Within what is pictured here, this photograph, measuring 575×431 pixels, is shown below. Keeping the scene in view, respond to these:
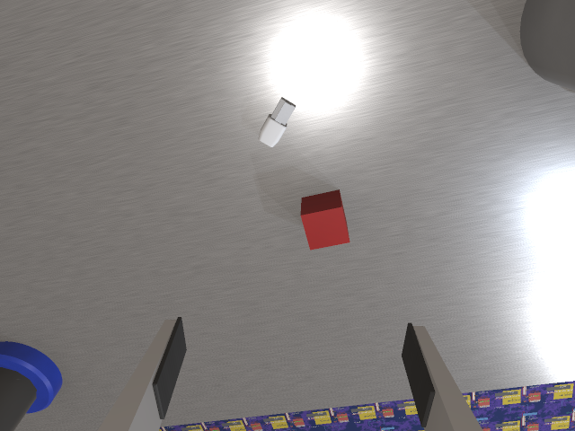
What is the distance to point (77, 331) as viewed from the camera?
1.334ft

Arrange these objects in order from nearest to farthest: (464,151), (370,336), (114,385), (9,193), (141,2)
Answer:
(141,2) < (464,151) < (9,193) < (370,336) < (114,385)

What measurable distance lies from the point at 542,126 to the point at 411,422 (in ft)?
4.741

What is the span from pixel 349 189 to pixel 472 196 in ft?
0.313

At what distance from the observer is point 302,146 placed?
0.998 ft

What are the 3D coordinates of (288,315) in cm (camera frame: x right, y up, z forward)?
(0.1, -9.5, 38.2)

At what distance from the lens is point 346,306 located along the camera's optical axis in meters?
0.373

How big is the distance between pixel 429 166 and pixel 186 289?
23.8 centimetres

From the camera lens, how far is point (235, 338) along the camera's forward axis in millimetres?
399

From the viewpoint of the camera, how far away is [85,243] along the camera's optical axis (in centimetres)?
35.6

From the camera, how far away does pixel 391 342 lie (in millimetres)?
391

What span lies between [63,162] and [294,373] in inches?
11.55

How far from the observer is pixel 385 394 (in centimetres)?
42.5

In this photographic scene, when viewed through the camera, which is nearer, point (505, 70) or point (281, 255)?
point (505, 70)

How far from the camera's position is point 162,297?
0.380 m

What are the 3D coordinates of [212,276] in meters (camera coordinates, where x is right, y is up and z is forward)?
(-0.068, -0.055, 0.365)

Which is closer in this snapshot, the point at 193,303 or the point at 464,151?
the point at 464,151
